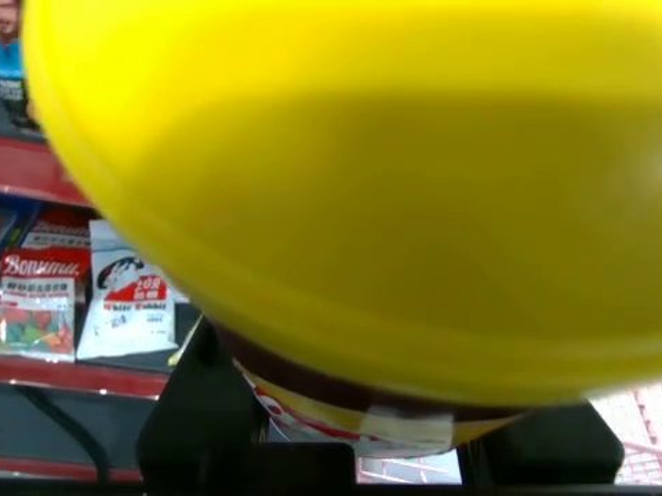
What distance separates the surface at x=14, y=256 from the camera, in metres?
It's about 0.664 metres away.

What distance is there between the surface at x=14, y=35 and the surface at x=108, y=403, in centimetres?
Just about 87.8 centimetres.

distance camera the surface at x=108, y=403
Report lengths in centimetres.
The camera is 96.1 centimetres from the surface at x=108, y=403.

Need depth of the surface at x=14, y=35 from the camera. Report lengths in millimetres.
The depth is 267 millimetres.

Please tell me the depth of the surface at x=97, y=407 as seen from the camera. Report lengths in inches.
It's 37.5 inches away.

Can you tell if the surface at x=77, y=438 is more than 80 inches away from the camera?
No

